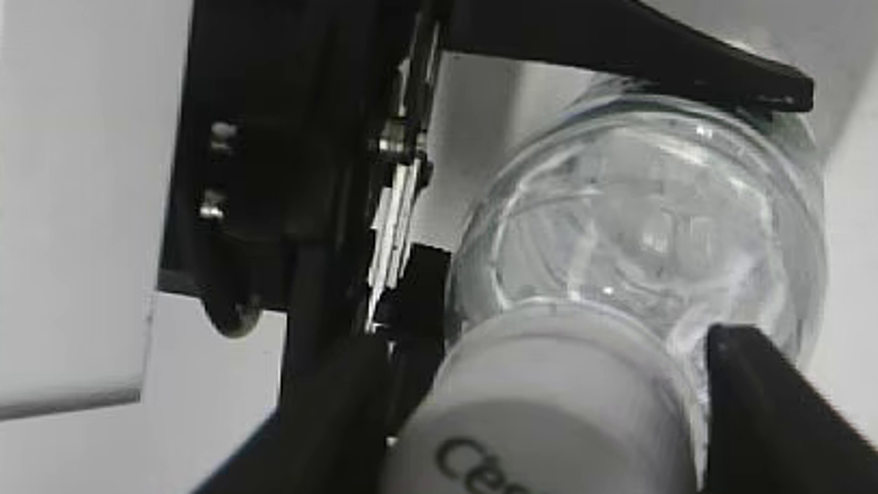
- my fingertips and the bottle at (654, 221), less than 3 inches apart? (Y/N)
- Y.
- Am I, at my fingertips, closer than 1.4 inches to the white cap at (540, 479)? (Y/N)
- Y.
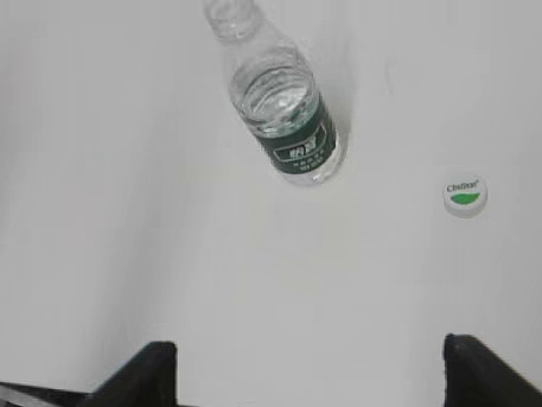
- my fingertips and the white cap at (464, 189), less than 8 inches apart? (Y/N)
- N.
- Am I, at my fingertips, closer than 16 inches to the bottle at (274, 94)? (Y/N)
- Y.
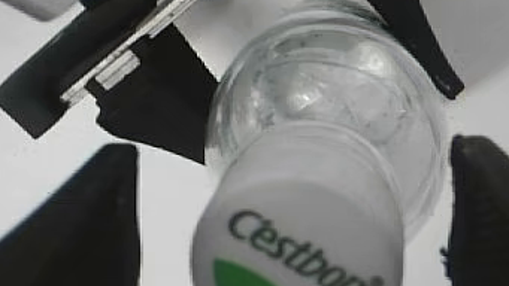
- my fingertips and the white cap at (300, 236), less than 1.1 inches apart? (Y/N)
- Y.
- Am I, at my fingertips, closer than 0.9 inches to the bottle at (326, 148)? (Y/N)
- Y.
